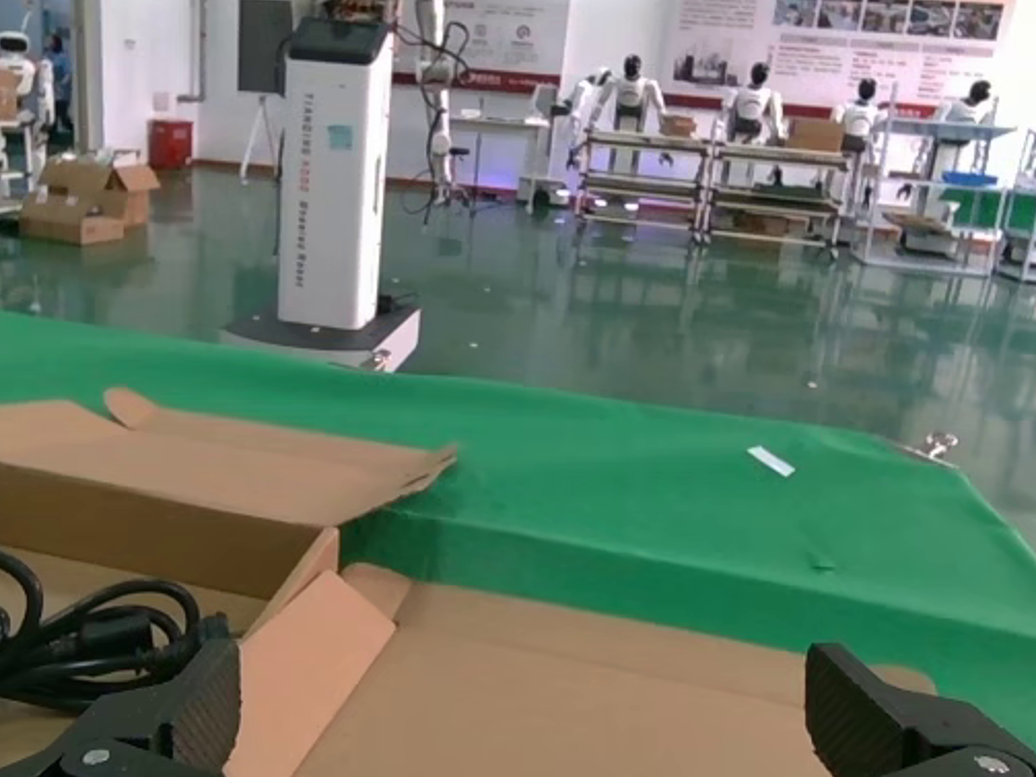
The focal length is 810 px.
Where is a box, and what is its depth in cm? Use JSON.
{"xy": [812, 134], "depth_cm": 563.9}
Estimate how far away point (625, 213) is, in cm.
597.2
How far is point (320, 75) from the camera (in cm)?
242.9
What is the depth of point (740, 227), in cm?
577.2
